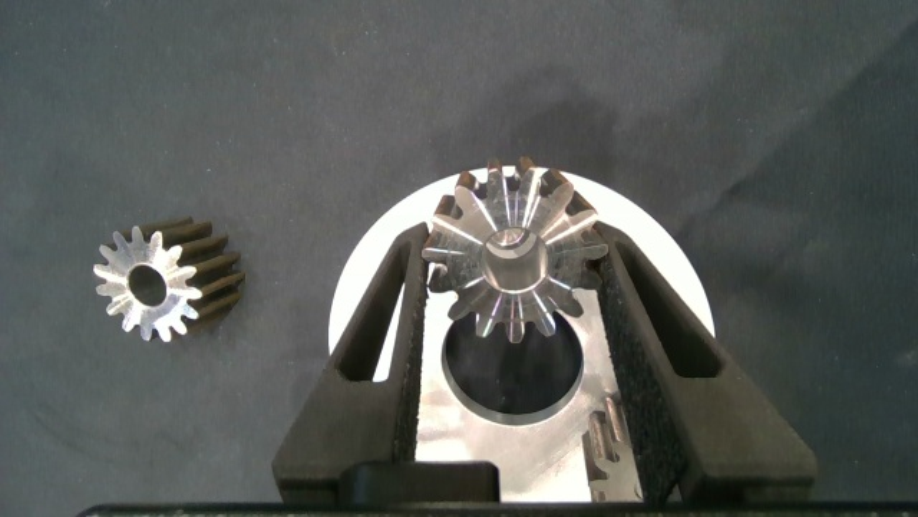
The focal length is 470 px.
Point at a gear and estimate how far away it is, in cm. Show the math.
Location: (511, 244)
Opposite edges: (476, 313), (561, 175)
Apparent size = √((561 − 476)² + (313 − 175)²) = 162 px
Actual size ≈ 3.8 cm
Depth = focal length × actual size ÷ apparent size = 470 × 3.8 ÷ 162 = 11.0 cm
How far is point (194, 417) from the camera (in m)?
0.20
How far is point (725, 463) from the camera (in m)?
0.06
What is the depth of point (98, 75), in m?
0.17
